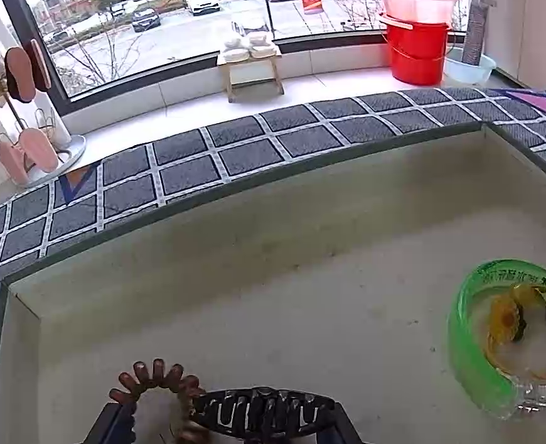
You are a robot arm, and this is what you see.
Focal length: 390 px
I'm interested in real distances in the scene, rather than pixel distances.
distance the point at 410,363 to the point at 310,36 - 1894 millimetres.
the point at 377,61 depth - 1853 millimetres.
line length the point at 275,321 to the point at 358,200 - 80 millimetres.
